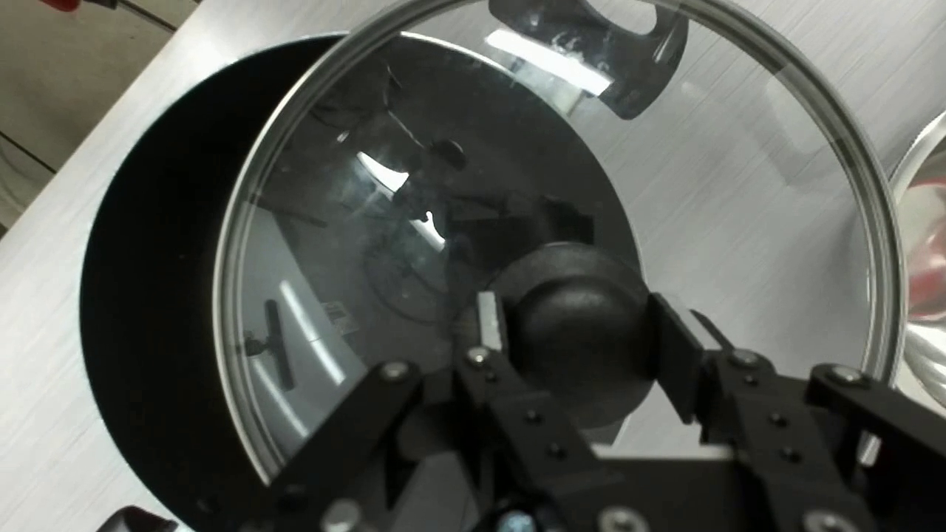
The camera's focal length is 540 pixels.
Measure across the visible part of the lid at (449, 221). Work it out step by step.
True size ≈ 24.7 cm
Endpoints: (218, 259), (872, 153)
Size in the image = √((872 − 218)² + (259 − 153)²) = 663 px
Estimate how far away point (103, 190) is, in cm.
33.1
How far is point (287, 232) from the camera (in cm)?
20.9
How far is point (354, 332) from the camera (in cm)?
21.5
